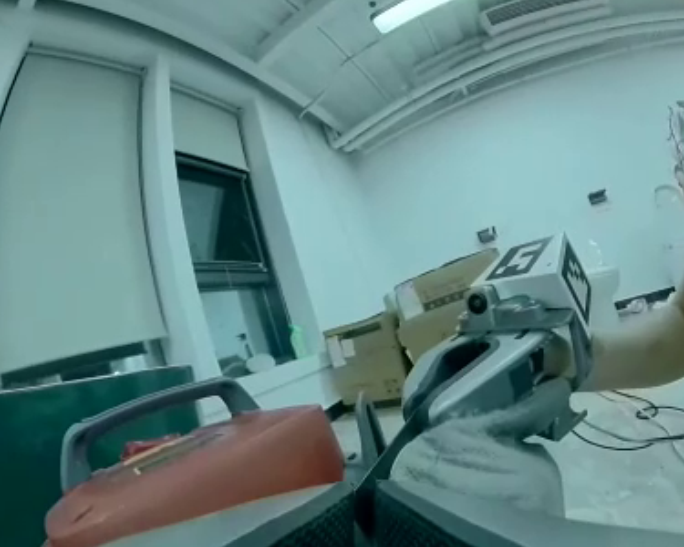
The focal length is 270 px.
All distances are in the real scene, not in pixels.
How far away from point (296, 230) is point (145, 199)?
946mm

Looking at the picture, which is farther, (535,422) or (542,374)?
(542,374)

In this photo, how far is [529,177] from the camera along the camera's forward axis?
2340 mm

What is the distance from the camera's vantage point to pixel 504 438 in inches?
4.41

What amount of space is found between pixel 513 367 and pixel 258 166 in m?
2.258

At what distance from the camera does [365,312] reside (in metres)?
2.247

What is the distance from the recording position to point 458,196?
105.60 inches

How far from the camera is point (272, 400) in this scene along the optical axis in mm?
1242

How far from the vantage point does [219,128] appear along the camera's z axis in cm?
203.3

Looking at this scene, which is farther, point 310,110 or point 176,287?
point 310,110

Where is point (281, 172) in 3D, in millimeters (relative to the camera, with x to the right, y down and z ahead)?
(-442, -761, 2086)

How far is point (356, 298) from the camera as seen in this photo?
7.295ft

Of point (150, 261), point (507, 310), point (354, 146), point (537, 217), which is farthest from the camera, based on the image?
point (354, 146)

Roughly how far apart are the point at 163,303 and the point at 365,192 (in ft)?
8.272

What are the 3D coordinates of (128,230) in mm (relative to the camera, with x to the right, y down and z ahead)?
(-1018, -257, 1200)

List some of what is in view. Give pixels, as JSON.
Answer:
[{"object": "vacuum cleaner", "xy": [199, 469]}]

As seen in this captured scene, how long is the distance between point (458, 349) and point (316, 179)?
246.8 centimetres

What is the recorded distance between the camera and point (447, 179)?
2.753 metres
